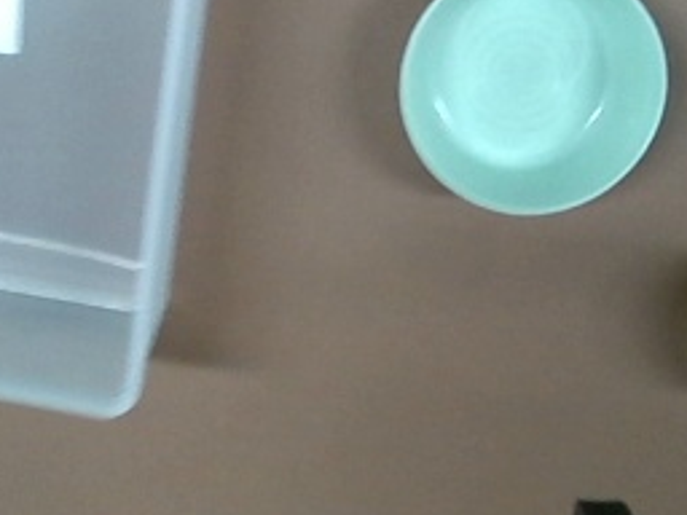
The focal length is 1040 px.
> What's the z-distance of the point at 339,124 from the camera? A rough figure will do.
About 53 cm.
> how far away is the point at 264,425 from the camera in this shot
A rough figure will do.
Close to 58 cm.
> Can you tell how far the point at 629,374 is from the camera? A rough figure will do.
56 cm or so.
> i need the depth for the point at 25,473
A rough figure will do.
Maybe 59 cm.
> How far is the point at 25,473 away from the point at 339,124? A rough figure will do.
Straight line: 27 cm.
> How far into the scene is the point at 479,317, counting from the camera? A rough figure will do.
The point at 479,317 sits about 55 cm away.
> How far is the point at 449,505 from me, looking through this camera? A rough figure will do.
The depth is 59 cm.
> Can you tell how far the point at 159,60 is from the camera? A rough figure will do.
Roughly 52 cm from the viewpoint.
